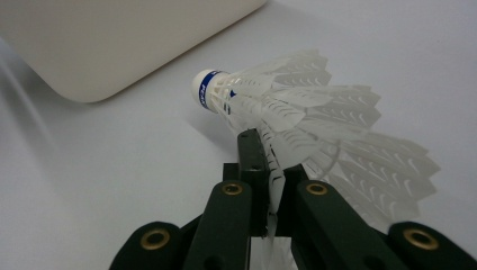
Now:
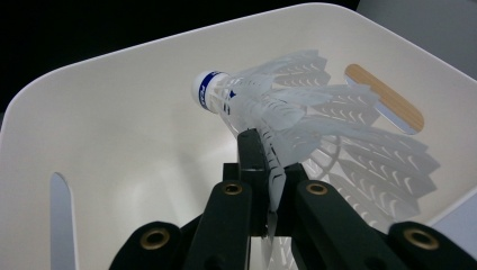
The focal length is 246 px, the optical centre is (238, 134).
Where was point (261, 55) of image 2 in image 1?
out of view
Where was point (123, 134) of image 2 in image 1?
out of view
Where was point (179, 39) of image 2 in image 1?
out of view
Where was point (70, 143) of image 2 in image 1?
out of view
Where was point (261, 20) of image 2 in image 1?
out of view
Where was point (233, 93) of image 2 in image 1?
moved
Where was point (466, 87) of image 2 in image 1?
out of view
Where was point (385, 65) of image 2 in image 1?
out of view
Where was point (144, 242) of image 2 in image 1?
on the gripper
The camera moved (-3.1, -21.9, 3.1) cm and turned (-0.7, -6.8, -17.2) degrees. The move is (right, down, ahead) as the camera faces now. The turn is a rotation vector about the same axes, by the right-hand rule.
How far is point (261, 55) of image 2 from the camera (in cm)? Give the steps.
Match in image 1: out of view, so can't triangulate
Depth: about 23.4 cm
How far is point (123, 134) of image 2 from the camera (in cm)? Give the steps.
Match in image 1: out of view, so can't triangulate
Depth: about 22.0 cm
